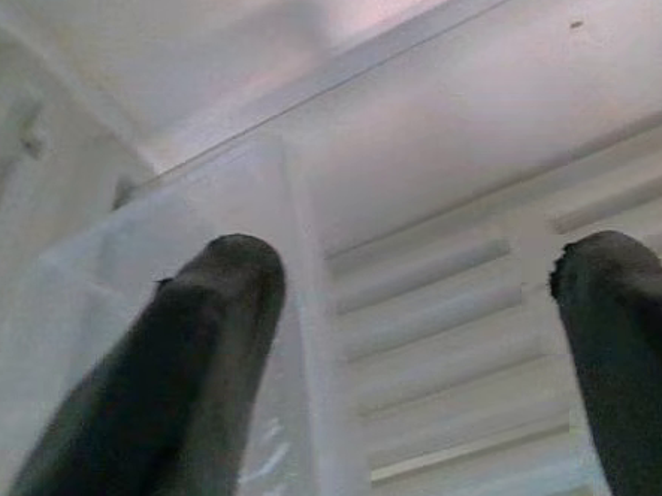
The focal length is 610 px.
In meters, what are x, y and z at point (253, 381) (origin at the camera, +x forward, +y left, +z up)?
(0.089, 0.011, -0.019)

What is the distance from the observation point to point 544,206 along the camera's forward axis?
1.200 ft

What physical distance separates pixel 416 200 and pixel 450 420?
0.130 meters

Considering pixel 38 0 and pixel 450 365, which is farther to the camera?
pixel 450 365

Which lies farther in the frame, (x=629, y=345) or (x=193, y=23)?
(x=193, y=23)

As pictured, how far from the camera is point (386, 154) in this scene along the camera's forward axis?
33.7 centimetres

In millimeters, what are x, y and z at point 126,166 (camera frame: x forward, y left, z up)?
(329, 108, 43)

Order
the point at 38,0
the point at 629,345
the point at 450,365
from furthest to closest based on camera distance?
1. the point at 450,365
2. the point at 38,0
3. the point at 629,345

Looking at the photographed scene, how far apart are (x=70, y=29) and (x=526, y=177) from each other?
0.844 feet

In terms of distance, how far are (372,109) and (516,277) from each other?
0.131 metres

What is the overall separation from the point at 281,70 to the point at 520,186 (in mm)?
164

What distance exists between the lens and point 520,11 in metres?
0.273

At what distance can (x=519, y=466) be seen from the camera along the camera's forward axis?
29.8 cm

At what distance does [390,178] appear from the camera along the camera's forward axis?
13.86 inches

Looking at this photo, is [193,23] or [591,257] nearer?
[591,257]

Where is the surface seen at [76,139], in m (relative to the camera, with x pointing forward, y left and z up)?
(0.310, 0.125, 0.054)

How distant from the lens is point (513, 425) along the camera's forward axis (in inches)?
12.24

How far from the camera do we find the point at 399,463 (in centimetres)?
32.8

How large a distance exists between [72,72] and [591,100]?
0.266 m

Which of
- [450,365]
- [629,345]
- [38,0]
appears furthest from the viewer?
[450,365]

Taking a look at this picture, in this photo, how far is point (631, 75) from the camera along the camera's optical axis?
0.302m

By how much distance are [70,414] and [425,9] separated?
0.255 m

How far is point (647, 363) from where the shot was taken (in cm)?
6.6
